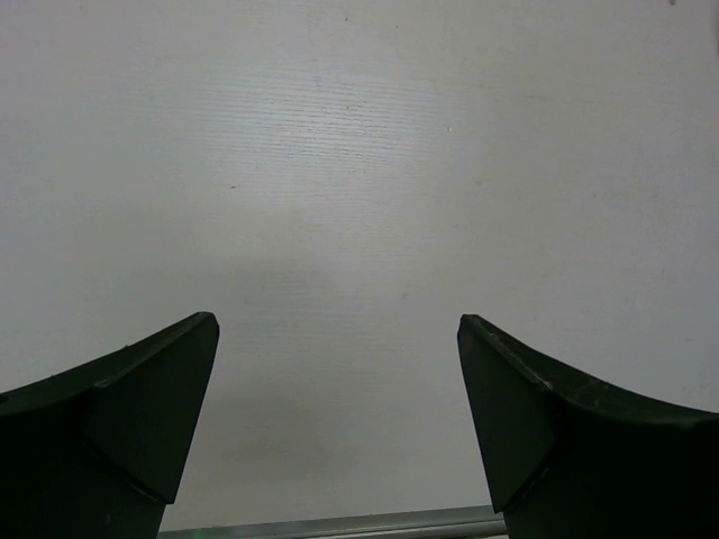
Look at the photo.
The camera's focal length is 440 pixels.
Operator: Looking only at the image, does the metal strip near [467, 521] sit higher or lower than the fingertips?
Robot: Lower.
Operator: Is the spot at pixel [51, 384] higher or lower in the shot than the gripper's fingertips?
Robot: Lower.
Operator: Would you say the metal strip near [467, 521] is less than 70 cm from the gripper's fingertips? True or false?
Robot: True.
